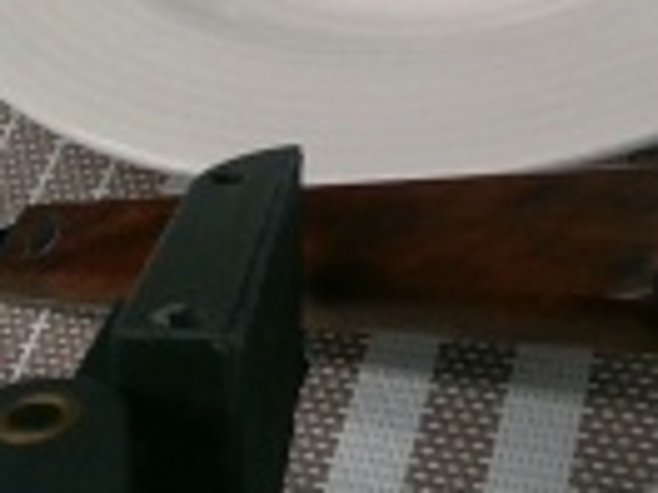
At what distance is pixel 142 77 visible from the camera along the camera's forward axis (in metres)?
0.166

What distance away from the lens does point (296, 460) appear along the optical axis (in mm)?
164

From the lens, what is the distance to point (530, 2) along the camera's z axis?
7.25 inches

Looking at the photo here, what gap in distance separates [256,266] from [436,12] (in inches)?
4.59

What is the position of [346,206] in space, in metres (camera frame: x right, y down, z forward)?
(0.002, -0.005, 0.119)

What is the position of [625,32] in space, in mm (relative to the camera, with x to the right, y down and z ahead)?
(42, -30, 150)

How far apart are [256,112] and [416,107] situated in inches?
0.92

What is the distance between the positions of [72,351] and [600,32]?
100mm

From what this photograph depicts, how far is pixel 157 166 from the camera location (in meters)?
0.153

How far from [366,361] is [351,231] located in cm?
5.7

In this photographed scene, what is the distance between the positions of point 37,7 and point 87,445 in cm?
12.6

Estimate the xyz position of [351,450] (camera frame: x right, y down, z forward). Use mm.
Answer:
(4, 30, 162)

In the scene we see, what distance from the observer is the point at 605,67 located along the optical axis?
14.6cm

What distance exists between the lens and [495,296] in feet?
0.321

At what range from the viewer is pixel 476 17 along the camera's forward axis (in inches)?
7.34

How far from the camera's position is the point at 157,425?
0.248 ft

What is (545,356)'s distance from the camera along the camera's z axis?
0.529ft
